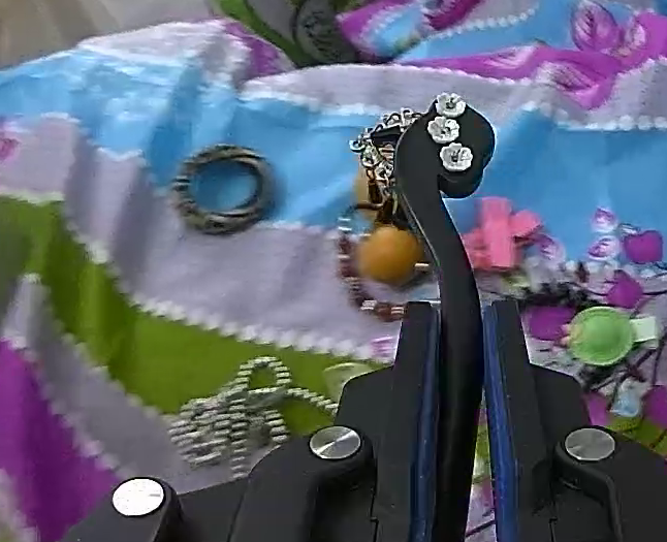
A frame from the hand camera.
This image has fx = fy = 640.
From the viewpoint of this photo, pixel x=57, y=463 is 24.5 cm away.
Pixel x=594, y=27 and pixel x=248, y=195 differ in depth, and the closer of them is pixel x=248, y=195.
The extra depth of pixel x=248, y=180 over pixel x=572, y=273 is 5.6 cm.
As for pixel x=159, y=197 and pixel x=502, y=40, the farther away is pixel x=502, y=40.
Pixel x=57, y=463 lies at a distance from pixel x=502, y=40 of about 40.7 cm.
